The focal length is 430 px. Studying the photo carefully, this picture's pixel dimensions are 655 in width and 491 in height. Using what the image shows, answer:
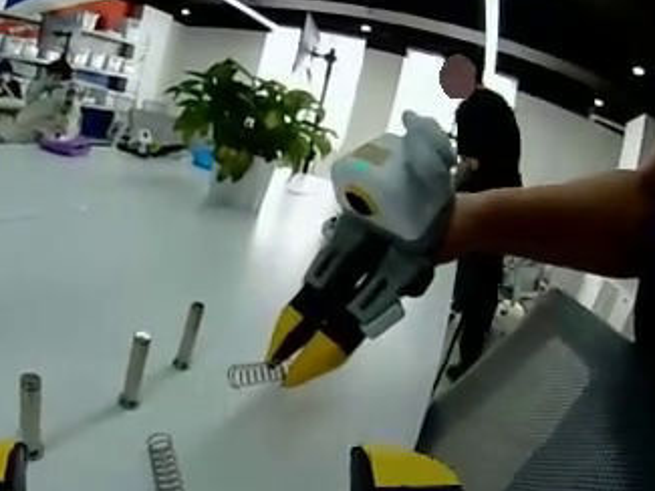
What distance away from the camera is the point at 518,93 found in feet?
16.652

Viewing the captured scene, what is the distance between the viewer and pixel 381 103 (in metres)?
5.586

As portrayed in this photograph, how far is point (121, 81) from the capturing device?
5.809m

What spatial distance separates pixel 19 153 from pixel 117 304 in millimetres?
859

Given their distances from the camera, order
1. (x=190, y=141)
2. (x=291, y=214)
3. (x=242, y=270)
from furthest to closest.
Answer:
(x=291, y=214) > (x=190, y=141) > (x=242, y=270)

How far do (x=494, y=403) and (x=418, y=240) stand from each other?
7.17 inches

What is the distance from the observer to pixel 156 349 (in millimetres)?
343

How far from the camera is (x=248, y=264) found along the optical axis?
0.633 m

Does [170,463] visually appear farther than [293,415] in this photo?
No

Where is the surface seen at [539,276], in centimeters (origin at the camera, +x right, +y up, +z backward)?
(167.7, -22.1, -302.2)

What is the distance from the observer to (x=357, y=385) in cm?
40.5

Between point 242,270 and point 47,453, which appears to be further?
point 242,270

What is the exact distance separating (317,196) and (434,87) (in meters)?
4.567

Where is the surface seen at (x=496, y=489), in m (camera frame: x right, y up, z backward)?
(0.135, -0.167, -0.253)

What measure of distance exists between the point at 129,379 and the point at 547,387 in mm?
322

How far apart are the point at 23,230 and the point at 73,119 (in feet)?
8.253

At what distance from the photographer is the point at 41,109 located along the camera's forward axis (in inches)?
89.64

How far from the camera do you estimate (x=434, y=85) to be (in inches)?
213.48

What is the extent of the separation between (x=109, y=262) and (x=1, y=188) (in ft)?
1.216

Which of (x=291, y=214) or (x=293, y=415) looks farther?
(x=291, y=214)

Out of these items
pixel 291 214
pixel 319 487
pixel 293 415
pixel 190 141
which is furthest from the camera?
pixel 291 214

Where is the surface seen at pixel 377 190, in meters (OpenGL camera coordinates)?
(0.033, 0.034, -0.267)

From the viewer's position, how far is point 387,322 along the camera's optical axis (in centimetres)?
29.1
